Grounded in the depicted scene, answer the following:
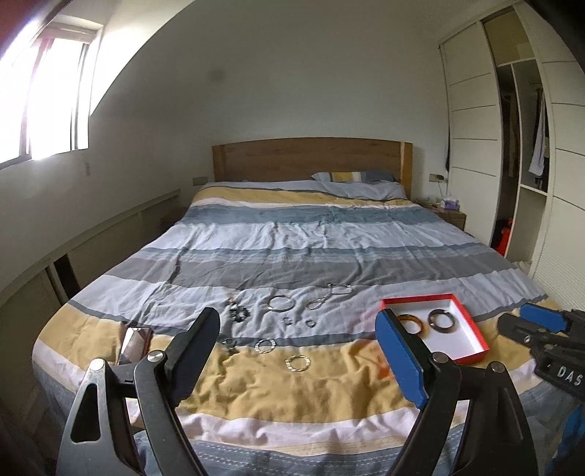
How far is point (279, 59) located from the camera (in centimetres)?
155.0

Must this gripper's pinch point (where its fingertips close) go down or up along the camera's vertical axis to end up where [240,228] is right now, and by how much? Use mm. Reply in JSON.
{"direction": "up", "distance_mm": 137}

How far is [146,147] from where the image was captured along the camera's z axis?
56.51 inches

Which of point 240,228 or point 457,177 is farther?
point 457,177

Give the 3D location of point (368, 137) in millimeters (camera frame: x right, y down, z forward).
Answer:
(652, -1026, 1808)

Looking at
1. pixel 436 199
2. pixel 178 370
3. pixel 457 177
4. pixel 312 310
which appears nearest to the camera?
pixel 178 370

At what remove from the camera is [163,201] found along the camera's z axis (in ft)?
5.983

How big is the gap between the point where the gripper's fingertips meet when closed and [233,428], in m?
0.282

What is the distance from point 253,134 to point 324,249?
1.537 meters

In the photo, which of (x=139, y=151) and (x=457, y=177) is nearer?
(x=139, y=151)

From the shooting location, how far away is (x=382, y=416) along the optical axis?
260mm

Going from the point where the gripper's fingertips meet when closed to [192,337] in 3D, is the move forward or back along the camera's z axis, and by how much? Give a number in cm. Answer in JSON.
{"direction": "back", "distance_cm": 4.5}

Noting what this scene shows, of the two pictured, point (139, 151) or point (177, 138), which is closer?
point (139, 151)

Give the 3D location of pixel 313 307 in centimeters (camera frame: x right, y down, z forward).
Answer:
(3.8, 14.0, 53.3)

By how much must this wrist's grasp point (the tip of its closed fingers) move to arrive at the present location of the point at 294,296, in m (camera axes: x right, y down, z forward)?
(-0.007, 0.085, 0.443)

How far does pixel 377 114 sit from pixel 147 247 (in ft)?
6.794

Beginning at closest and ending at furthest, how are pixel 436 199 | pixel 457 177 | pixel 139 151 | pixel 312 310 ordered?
pixel 312 310, pixel 139 151, pixel 457 177, pixel 436 199

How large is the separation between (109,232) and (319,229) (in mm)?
1402

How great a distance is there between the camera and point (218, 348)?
1.322 ft

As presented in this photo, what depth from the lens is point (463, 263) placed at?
66.9cm

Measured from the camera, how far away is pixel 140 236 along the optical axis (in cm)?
150.7

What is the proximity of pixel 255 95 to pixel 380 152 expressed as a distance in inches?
50.02

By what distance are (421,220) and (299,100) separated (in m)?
1.478

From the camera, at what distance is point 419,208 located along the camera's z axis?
1387 millimetres

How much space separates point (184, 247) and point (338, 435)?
2.823 ft

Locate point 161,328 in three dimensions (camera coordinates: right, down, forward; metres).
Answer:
(-0.322, 0.187, 0.441)

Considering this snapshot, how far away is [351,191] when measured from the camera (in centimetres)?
168.6
